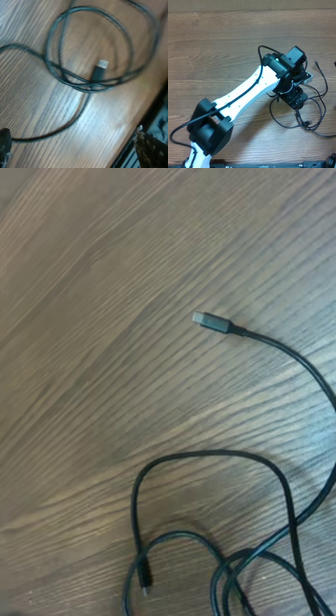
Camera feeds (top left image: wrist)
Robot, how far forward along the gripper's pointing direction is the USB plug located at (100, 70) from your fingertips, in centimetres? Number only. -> 15
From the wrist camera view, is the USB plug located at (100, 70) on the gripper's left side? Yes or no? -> No
